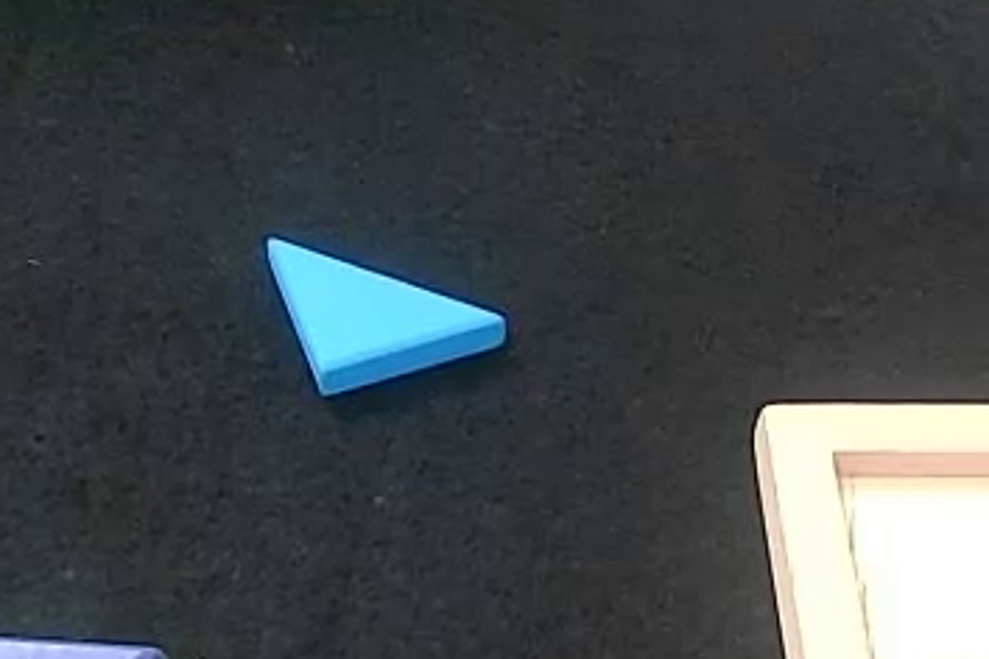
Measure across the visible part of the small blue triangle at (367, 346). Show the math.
Real size ≈ 2.2 cm
Edge pixels: (352, 393), (391, 277)
Size in the image = √((391 - 352)² + (393 - 277)²) = 122 px
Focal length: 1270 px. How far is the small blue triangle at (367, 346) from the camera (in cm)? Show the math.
Distance = focal length · real size / size in the image = 1270 · 2.2 / 122 = 22.9 cm
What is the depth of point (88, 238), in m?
0.241
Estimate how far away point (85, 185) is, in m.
0.249
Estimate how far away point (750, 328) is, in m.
0.229
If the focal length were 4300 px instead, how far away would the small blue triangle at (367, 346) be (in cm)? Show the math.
Distance = focal length · real size / size in the image = 4300 · 2.2 / 122 = 77.5 cm
